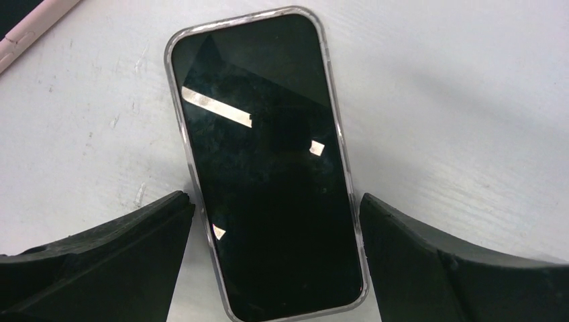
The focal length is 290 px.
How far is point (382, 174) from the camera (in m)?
0.15
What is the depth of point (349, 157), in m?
0.15
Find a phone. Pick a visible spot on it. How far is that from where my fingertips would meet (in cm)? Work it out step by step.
Where the fingertips would meet: at (272, 197), depth ~ 14.9 cm
Phone: at (247, 62), depth ~ 13.9 cm
Forward = object depth - fingertip depth = 13.9 - 14.9 = -1.0 cm
Right of the fingertips ~ -1.2 cm
Down from the fingertips ~ -6.6 cm
Straight-line distance = sqrt(forward**2 + right**2 + down**2) = sqrt((-1.0)**2 + (-1.2)**2 + (-6.6)**2) = 6.8 cm
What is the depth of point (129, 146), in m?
0.15
